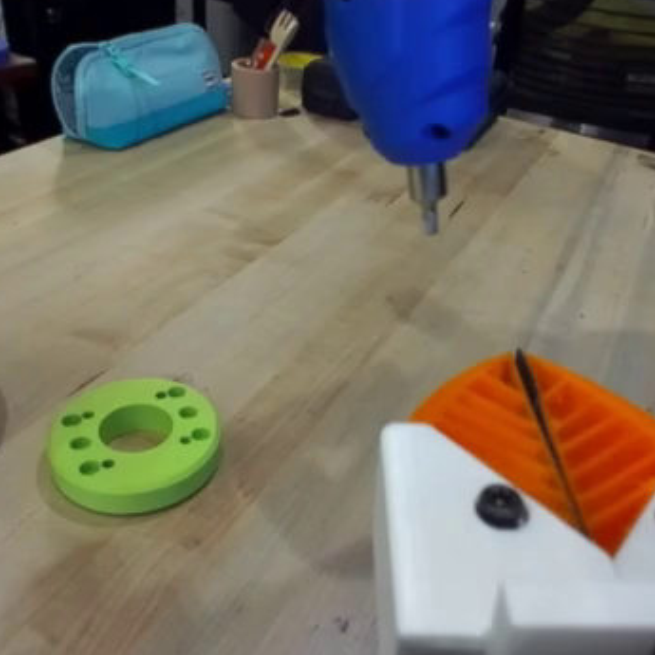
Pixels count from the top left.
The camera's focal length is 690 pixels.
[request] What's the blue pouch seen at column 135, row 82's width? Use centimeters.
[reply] A grasp on the blue pouch seen at column 135, row 82 requires a jaw opening of about 11.0 centimeters.
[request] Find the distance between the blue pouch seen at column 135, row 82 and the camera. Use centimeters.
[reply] The range from the camera to the blue pouch seen at column 135, row 82 is 71.6 centimeters.
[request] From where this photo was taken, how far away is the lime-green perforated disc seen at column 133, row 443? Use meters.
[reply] The distance from the camera to the lime-green perforated disc seen at column 133, row 443 is 0.372 meters.
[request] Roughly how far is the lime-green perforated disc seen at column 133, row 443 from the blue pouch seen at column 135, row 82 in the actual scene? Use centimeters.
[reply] The real-world distance between the lime-green perforated disc seen at column 133, row 443 and the blue pouch seen at column 135, row 82 is approximately 48.1 centimeters.
